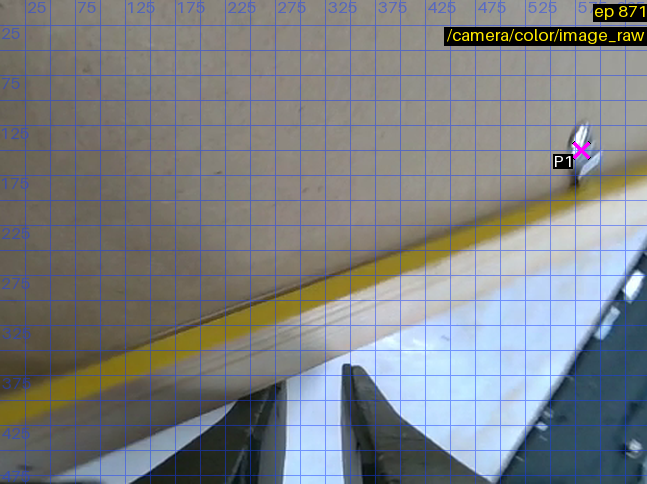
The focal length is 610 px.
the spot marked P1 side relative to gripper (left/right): right
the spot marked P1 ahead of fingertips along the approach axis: 0.06 m
